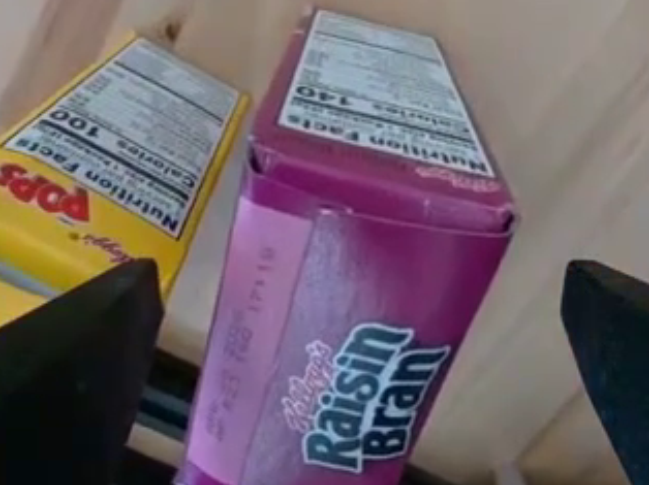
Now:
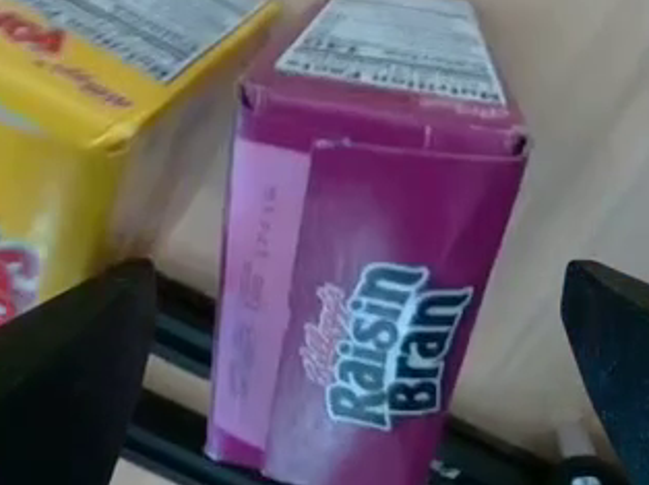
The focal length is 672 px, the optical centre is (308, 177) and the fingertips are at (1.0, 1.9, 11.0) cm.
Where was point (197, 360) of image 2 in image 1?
[173, 424]
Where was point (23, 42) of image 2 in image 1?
[56, 212]
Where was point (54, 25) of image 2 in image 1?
[77, 185]
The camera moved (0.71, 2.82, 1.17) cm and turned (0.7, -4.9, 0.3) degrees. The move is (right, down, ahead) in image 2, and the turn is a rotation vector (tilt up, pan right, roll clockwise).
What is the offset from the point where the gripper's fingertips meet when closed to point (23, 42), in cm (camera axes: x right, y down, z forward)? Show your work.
In image 1: (56, 212)
Lens distortion: small
Without the rotation = (56, 212) rotated by (-0.7, 4.9, -0.3) degrees = (120, 220)
Parallax in y = 220 - 42 = 178 px
Pixels from centre = 220 - 177 = 43 px
Depth = (focal length * move down - pixels from centre * move ahead) / parallax = (672 * 2.82 - 43 * 1.17) / 178 = (1895.04 - 50.31) / 178 = 1844.73 / 178 = 10.4 cm
Right of the camera = (x - centre x) * depth / focal length = (23 - 308) * 10.4 / 672 = -4.4 cm
Down from the camera = (y - centre y) * depth / focal length = (42 - 177) * 10.4 / 672 = -2.1 cm
Offset = (right, down, depth) - fingertips = (-4.4, -2.1, 10.4) - (1.0, 1.9, 11.0) = (-5.4, -4.0, -0.6) cm
Between the fingers? no
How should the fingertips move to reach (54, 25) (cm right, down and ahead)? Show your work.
In image 1: (77, 185)
Lens distortion: small
Without the rotation = (77, 185) rotated by (-0.7, 4.9, -0.3) degrees = (140, 194)
Parallax in y = 194 - 25 = 169 px
Pixels from centre = 194 - 177 = 17 px
Depth = (focal length * move down - pixels from centre * move ahead) / parallax = (672 * 2.82 - 17 * 1.17) / 169 = (1895.04 - 19.89) / 169 = 1875.15 / 169 = 11.1 cm
Right of the camera = (x - centre x) * depth / focal length = (54 - 308) * 11.1 / 672 = -4.2 cm
Down from the camera = (y - centre y) * depth / focal length = (25 - 177) * 11.1 / 672 = -2.5 cm
Offset = (right, down, depth) - fingertips = (-4.2, -2.5, 11.1) - (1.0, 1.9, 11.0) = (-5.2, -4.4, 0.1) cm
Between the fingers? no
